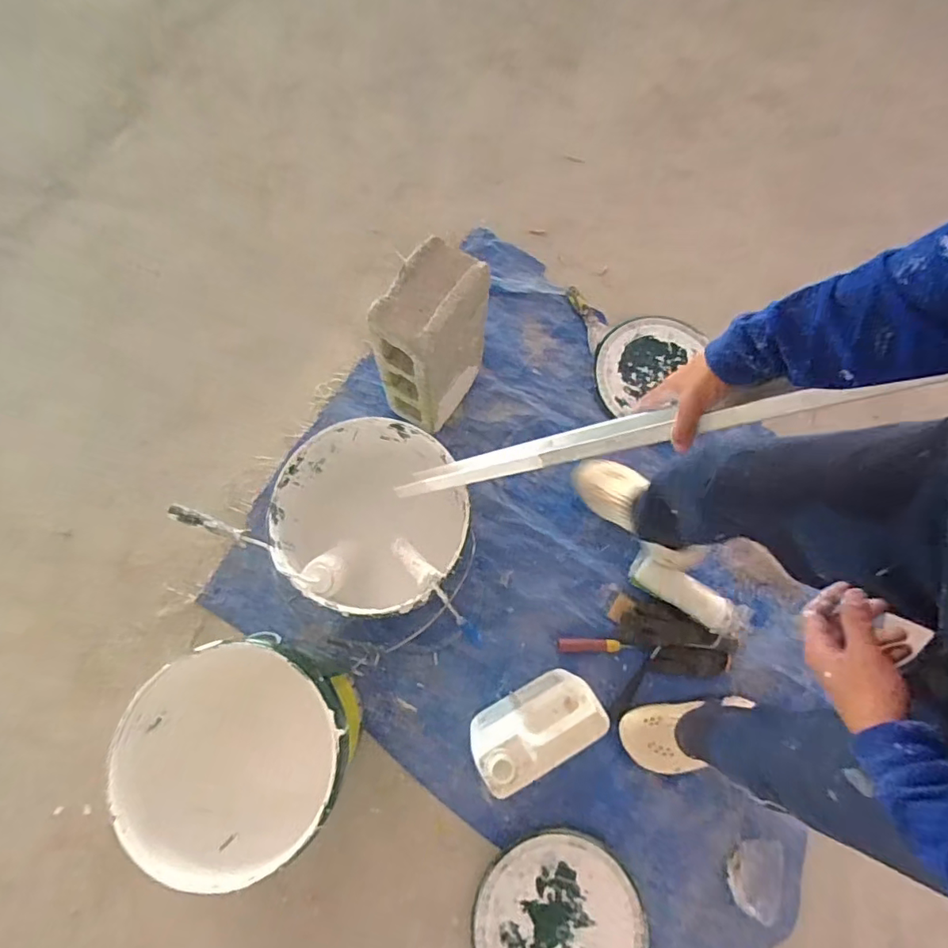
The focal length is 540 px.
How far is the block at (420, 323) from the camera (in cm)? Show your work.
Endpoints: (430, 237), (430, 433)
Real span ≈ 36.9 cm
Span in pixels = 433 − 237 = 196 px
Depth = focal length × real span / span in pixels = 540 × 36.9 / 196 = 101.7 cm
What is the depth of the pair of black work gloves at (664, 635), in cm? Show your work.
Endpoints: (610, 607), (724, 672)
Real span ≈ 25.3 cm
Span in pixels = √((724 − 610)² + (672 − 607)²) = 131 px
Depth = focal length × real span / span in pixels = 540 × 25.3 / 131 = 104.3 cm
